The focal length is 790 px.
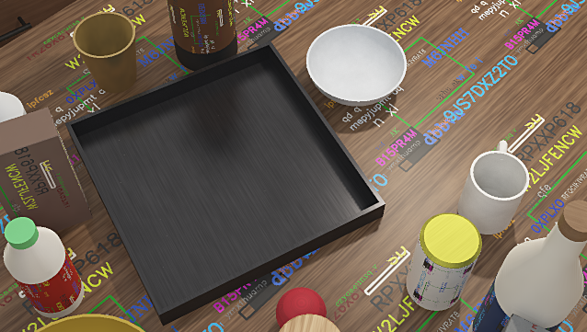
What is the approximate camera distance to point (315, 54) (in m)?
1.082

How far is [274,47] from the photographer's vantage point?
1.087 metres

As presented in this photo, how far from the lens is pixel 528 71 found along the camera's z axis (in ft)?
3.639

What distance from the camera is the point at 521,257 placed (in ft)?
2.350

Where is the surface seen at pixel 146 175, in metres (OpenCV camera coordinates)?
(-0.186, 0.012, 1.007)

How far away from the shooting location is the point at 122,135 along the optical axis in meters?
1.040

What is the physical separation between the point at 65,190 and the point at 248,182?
224mm

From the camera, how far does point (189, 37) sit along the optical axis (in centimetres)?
104.5

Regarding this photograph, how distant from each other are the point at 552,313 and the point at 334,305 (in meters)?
0.278

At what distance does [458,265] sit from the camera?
0.811 meters

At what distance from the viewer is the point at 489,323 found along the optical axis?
0.795 m

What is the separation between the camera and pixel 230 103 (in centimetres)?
107.0

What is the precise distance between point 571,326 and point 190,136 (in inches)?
20.73

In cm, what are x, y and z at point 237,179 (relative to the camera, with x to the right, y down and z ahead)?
(-7.1, 1.8, 100.4)

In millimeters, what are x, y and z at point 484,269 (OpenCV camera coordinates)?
(229, 125, 941)
